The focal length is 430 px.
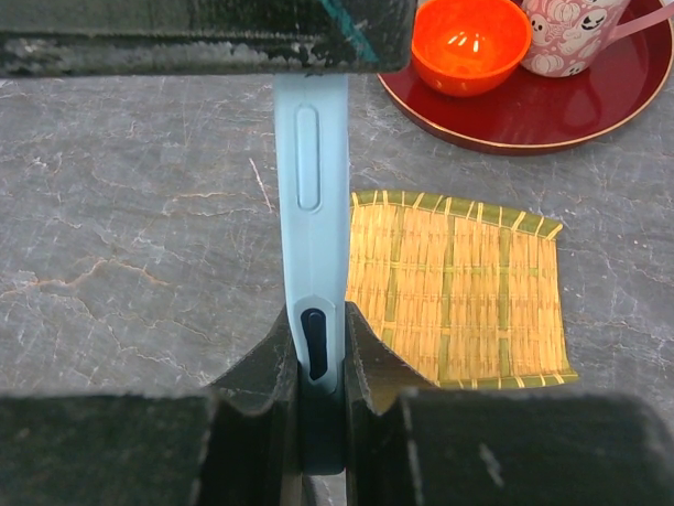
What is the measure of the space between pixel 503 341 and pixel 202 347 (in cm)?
24.8

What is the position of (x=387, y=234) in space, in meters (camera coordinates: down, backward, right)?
(-0.016, -0.379, 0.044)

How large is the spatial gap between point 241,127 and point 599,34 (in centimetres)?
35.2

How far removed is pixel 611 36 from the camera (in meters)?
0.41

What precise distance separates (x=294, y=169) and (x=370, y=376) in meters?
0.04

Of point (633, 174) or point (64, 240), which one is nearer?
point (633, 174)

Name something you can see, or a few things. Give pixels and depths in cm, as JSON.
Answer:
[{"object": "phone", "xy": [311, 207], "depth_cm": 7.6}]

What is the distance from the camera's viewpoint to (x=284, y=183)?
74 mm

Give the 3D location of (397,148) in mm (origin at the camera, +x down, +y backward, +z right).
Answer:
(-104, -431, 60)

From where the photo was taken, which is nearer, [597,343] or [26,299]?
[597,343]

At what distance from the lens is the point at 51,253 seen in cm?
42.0

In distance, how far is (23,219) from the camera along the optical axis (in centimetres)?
43.8

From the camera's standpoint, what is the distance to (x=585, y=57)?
413 mm

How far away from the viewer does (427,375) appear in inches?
12.63

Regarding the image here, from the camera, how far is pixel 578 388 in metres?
0.33

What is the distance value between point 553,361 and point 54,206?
488 millimetres

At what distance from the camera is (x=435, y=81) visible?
1.309ft

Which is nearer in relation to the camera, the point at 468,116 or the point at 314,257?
the point at 314,257
